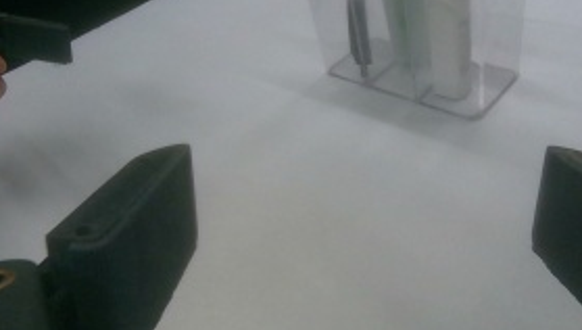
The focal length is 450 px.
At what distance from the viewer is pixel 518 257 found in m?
0.195

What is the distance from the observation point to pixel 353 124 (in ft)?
0.952

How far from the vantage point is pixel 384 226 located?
0.226 metres

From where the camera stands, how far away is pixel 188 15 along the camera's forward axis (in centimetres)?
49.0

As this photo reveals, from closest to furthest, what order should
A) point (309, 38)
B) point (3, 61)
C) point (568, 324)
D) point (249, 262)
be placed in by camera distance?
point (568, 324), point (249, 262), point (3, 61), point (309, 38)

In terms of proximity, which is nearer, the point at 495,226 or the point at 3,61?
the point at 495,226

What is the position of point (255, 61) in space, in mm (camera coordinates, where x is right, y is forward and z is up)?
(-29, 381, 87)

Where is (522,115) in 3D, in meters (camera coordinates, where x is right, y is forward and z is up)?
(0.137, 0.256, 0.029)

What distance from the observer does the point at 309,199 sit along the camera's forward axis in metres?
0.253

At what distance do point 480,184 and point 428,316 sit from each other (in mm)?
78

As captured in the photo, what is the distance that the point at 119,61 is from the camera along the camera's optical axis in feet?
1.463

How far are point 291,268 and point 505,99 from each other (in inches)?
6.62

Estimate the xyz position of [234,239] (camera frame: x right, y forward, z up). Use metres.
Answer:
(-0.029, 0.246, -0.039)

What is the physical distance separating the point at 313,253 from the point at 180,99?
0.197m

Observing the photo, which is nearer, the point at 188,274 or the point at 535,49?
the point at 188,274

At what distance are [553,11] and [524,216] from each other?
8.16 inches

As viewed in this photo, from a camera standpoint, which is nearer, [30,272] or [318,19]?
[30,272]

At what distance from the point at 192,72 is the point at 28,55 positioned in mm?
130

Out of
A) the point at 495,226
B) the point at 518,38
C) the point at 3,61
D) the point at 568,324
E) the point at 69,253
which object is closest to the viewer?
the point at 69,253

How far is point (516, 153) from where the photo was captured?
0.780 feet

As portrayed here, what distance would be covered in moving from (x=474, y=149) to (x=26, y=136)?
1.123 ft

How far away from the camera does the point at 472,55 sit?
23.4 centimetres

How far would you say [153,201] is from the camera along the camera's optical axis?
0.259 feet
